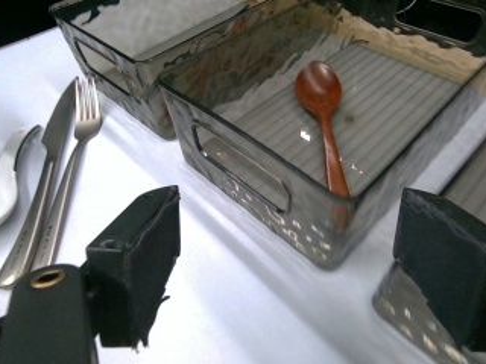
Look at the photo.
Quick one: depth of pixel (106, 99)?
roughly 33.9cm
Quick one: depth of the red spoon at (324, 114)?
roughly 27.8cm
Quick one: depth of pixel (63, 44)?
roughly 42.3cm
Quick one: depth of the fork at (70, 173)?
roughly 27.2cm
Quick one: depth of pixel (179, 157)?
roughly 27.7cm
Quick one: depth of pixel (465, 53)?
roughly 29.8cm
Guess how far pixel (427, 68) is from the lens.
roughly 32.4cm
